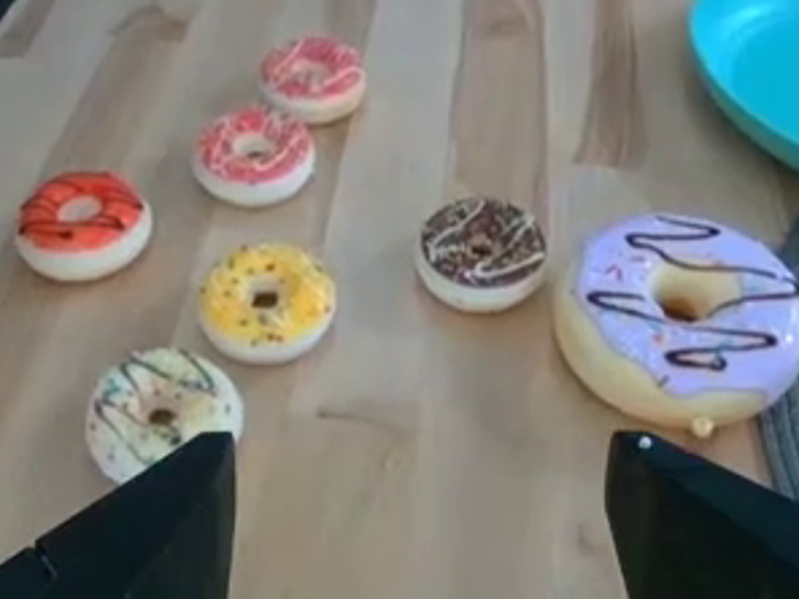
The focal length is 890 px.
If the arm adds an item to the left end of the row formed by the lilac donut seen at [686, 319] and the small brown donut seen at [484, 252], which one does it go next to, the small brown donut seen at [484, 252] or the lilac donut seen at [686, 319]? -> The small brown donut.
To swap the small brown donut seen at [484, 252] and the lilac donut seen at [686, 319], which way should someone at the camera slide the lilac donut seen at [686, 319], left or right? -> Left.
